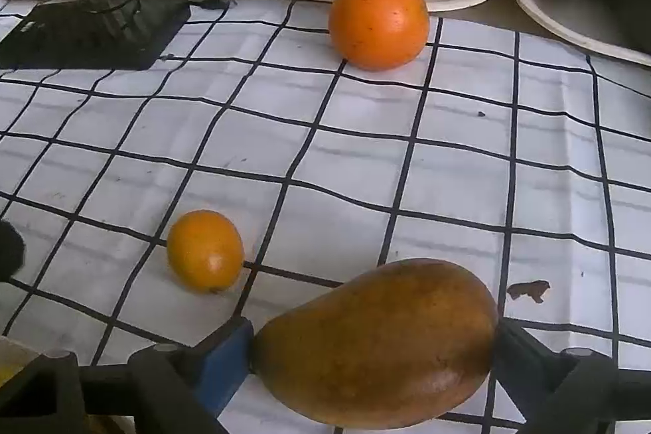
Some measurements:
If a photographer sorted just the large orange at (377, 21) and the brown fruit at (395, 348) into near and far layers, would the large orange at (377, 21) go in the foreground or the background?
The background
Trimming the image upward from its lower edge, which of the brown fruit at (395, 348) or the large orange at (377, 21) is the last to be trimmed off?
The large orange
